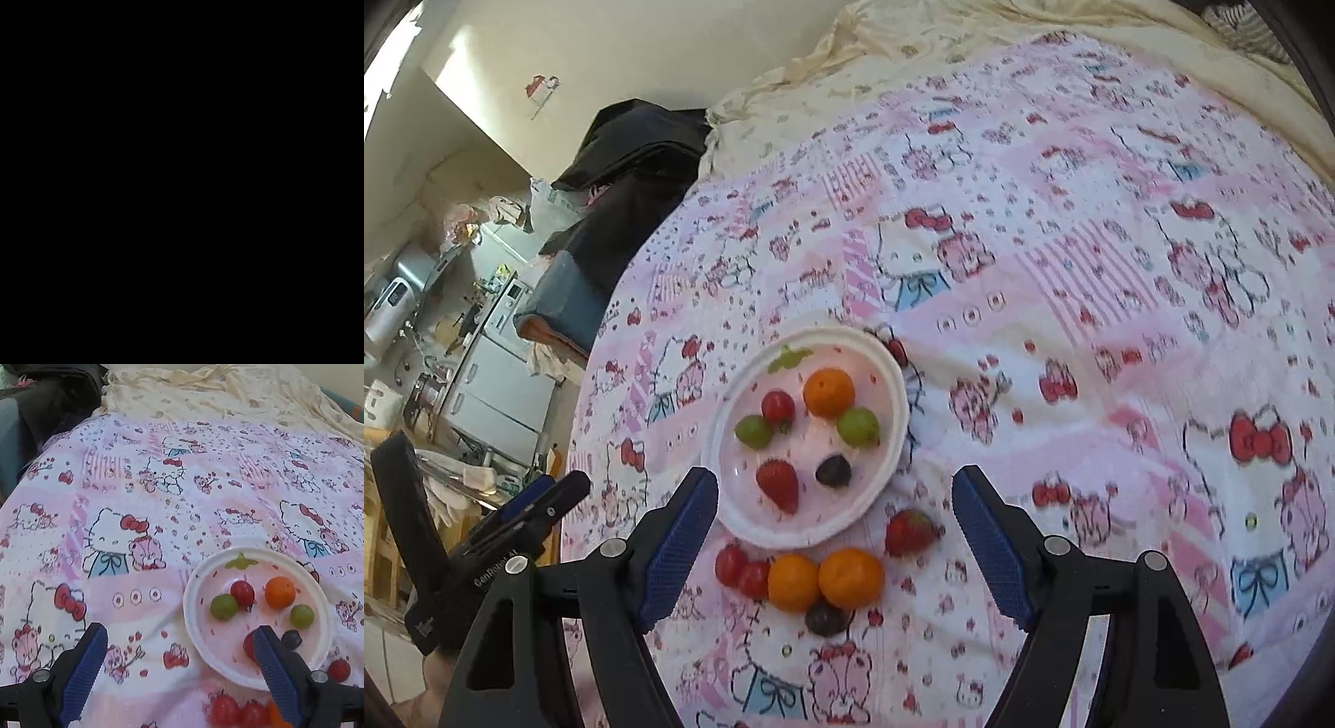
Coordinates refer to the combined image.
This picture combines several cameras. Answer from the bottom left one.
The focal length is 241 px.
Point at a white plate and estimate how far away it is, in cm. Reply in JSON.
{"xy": [192, 623], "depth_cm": 25.4}
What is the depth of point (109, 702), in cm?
19.5
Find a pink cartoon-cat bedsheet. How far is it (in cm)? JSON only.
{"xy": [139, 502], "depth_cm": 38.5}
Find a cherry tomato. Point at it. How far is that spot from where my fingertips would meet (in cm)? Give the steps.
Where the fingertips would meet: at (179, 627), depth ≈ 13.1 cm
Cherry tomato: at (243, 591), depth ≈ 28.6 cm
Forward = object depth − fingertip depth = 28.6 − 13.1 = 15.5 cm
Right of the fingertips ≈ 7.8 cm
Down from the fingertips ≈ -0.3 cm
Distance = √(forward² + right² + down²) = √(15.5² + 7.8² + (-0.3)²) = 17.4 cm
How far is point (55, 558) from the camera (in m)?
0.279
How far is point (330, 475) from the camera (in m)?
0.516
